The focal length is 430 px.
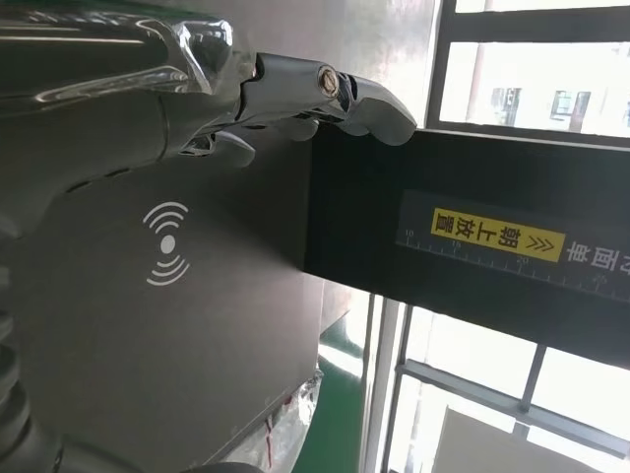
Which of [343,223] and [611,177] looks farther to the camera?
[343,223]

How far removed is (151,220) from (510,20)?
8.363 feet

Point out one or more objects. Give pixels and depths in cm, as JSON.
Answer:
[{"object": "yellow label", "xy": [497, 232], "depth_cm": 28.8}]

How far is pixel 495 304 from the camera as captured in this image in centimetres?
29.9

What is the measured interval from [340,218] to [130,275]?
180 mm

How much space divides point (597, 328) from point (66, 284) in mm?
304

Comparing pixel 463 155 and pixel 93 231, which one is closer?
pixel 93 231

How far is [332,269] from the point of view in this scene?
1.225 ft

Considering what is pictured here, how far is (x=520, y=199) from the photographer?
10.89 inches

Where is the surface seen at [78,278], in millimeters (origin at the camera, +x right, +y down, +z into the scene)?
(-114, 20, 200)

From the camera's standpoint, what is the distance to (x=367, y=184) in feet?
1.099

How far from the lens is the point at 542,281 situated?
0.279 metres

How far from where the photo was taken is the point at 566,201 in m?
0.262

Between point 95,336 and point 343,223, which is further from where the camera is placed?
point 343,223

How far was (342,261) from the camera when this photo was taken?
36.5 cm

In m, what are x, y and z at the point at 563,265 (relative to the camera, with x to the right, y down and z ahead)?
(0.157, 0.018, 0.270)

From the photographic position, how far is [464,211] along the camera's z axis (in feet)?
0.977

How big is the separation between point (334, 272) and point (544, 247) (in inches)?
6.52
